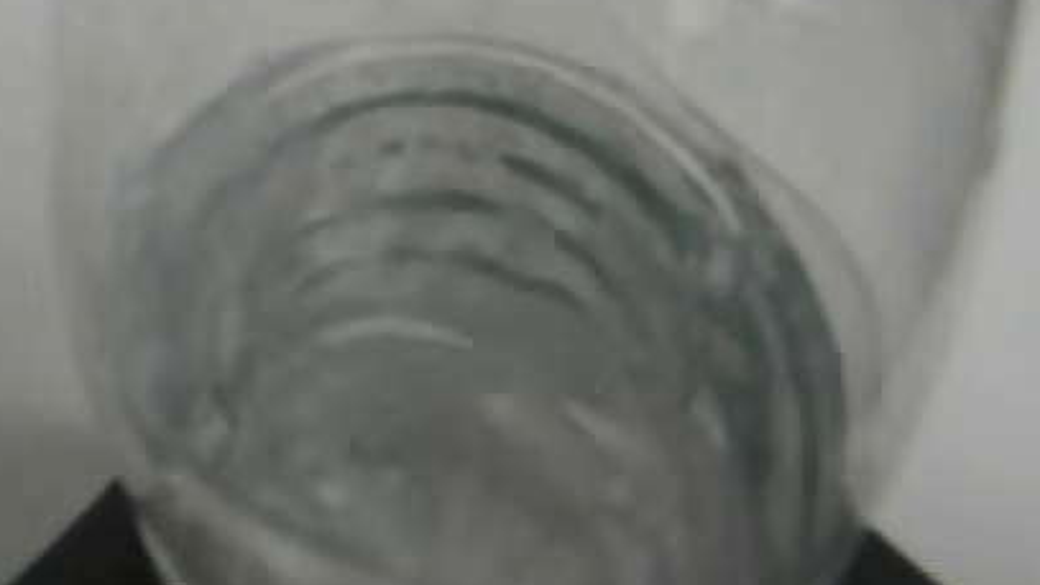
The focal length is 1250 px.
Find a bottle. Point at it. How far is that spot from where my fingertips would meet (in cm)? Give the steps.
Where the fingertips would meet: at (460, 518), depth: about 12.0 cm
Bottle: at (507, 213), depth: about 20.3 cm
Forward = object depth - fingertip depth = 20.3 - 12.0 = 8.3 cm
Right of the fingertips: about 0.9 cm
Down from the fingertips: about -2.5 cm
Straight-line distance = sqrt(forward^2 + right^2 + down^2) = sqrt(8.3^2 + 0.9^2 + (-2.5)^2) = 8.7 cm
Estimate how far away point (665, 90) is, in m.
0.246
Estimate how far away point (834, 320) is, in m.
0.211
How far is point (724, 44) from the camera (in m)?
0.264
